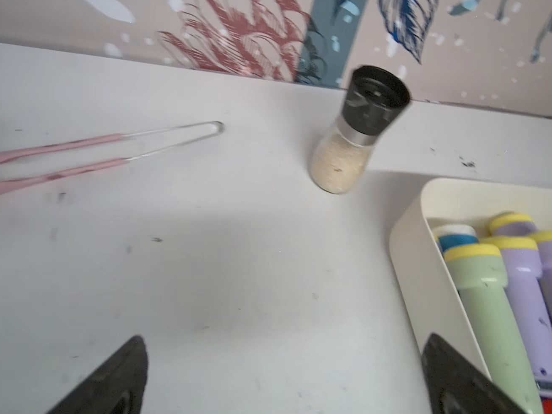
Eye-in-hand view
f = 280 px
**Question:** How far do you reckon pixel (95,154) is from pixel (285,116) in millimeters? Roughly is fine. Answer in JSON.
**Answer:** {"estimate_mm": 237}

**Question:** Depth reading at pixel (530,123) in millimeters? Roughly is fine. Answer in JSON.
**Answer:** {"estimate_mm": 561}

**Question:** Pixel (545,308) to pixel (546,254), how far in millimeters? Roughly is fine. Answer in JSON.
**Answer:** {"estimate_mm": 54}

**Question:** checking depth order, pixel (149,338) or pixel (285,116) nearer the camera? Answer in JSON.
**Answer:** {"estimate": "pixel (149,338)"}

**Question:** What's the 3D distance pixel (340,341) to pixel (530,123) in millimeters? Roughly is fine. Answer in JSON.
**Answer:** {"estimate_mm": 619}

**Question:** Would you say pixel (546,254) lies more than 180 millimetres from where the camera is? Answer in JSON.
**Answer:** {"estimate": true}

**Question:** What's the camera depth reading for pixel (95,154) in millimeters? Roughly is fine. Answer in JSON.
**Answer:** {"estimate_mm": 298}

